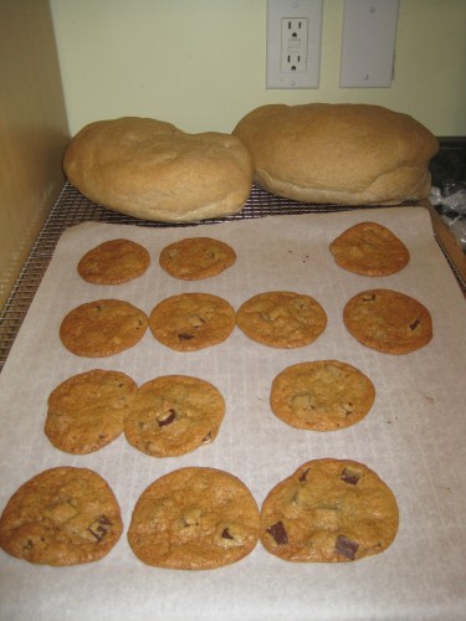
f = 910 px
I want to know how far the round bread loaf at <338, 153> is from the camera. Measure in millimetres. No need to be exact. 1002 millimeters.
Estimate depth: point <60, 460>. Measure in millimetres. No need to be exact. 764 millimeters.
If I'm looking through this camera, how far away is point <133, 492> (millimetres)? No need to be exact. 739 millimeters.
Depth to point <116, 436>, please. Measure in millimetres. No need to be exact. 784 millimeters.
For this image, determine the depth of point <424, 30>. Measure in millimetres. No need to be exact. 1060 millimeters.
Measure the straight-line distance from point <424, 30> to the round bread loaf at <338, 153>. Measure in millimetres. No need to be exact. 196 millimeters.
Give me the direct distance from point <116, 436> to point <60, 460>. Measure in millimetres. No need to be exact. 52 millimeters.
